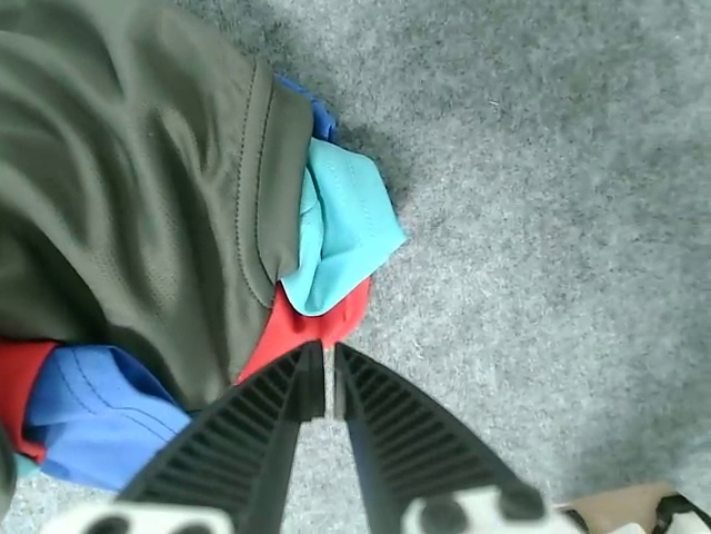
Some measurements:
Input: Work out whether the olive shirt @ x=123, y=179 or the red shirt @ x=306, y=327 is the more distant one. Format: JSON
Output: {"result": "red shirt"}
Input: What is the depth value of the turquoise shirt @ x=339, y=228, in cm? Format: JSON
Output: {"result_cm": 19.6}
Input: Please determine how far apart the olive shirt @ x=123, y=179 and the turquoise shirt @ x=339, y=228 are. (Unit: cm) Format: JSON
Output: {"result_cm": 7.7}
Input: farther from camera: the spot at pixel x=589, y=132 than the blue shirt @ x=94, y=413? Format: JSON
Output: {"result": true}
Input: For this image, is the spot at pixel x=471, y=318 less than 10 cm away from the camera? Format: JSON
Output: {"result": false}
